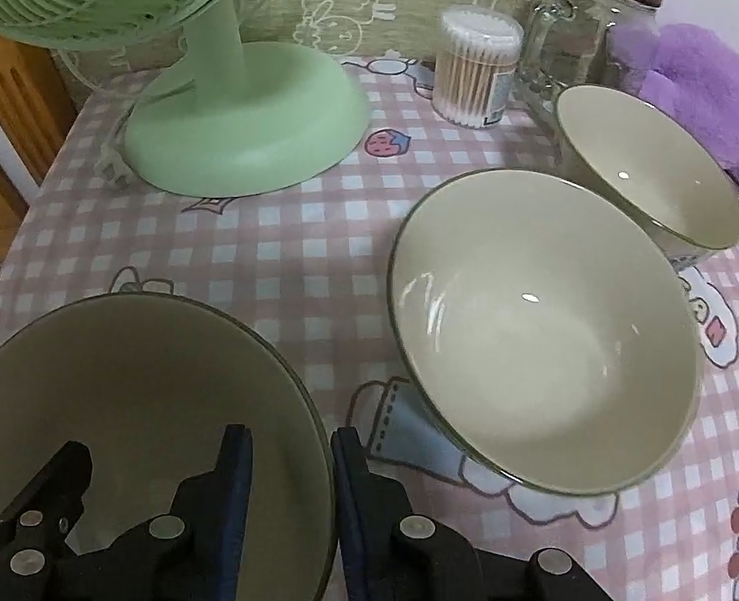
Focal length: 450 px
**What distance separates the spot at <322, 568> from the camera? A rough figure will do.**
around 9 centimetres

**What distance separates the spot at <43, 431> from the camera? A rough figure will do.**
around 12 centimetres

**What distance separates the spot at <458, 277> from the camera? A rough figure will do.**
around 18 centimetres

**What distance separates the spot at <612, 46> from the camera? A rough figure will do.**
around 24 centimetres

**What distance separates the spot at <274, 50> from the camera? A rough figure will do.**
around 31 centimetres

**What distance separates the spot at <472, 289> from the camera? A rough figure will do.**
around 19 centimetres

